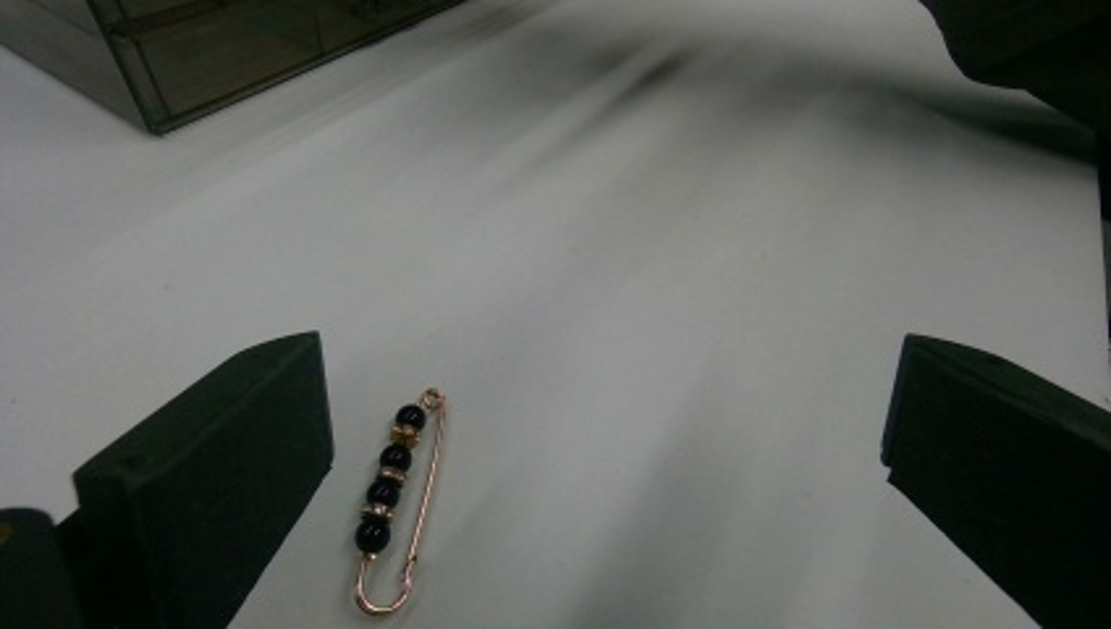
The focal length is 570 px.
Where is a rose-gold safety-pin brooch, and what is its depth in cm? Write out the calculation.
Pixel: (373, 533)
Opposite edges: (368, 494), (427, 506)
Apparent size = sqrt((427 - 368)^2 + (506 - 494)^2) = 60 px
Real size: about 1.4 cm
Depth = focal length * real size / apparent size = 570 * 1.4 / 60 = 13.3 cm
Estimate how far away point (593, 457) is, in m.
0.149
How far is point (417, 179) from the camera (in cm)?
21.2
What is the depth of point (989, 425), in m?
0.069
